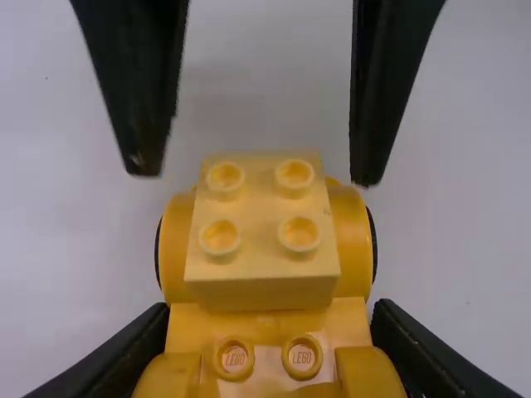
Query: In the tool frame, what's the up/down move from the current aim to the pale yellow block at (261, 225)? (in centimeters)
Result: up: 3.5cm
Query: How far across, left or right, is the pale yellow block at (261, 225) from the jaws? (in centimeters)
Result: left: 0.3cm
